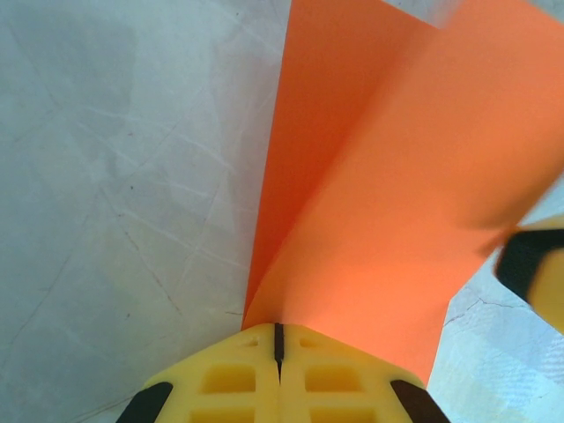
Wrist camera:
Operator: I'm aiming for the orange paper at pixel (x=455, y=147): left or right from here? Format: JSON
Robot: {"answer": "right"}
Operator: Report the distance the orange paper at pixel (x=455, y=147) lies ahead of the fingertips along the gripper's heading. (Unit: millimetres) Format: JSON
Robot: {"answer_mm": 42}
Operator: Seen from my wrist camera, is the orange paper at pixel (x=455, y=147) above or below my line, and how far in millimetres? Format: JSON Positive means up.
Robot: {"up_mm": 42}
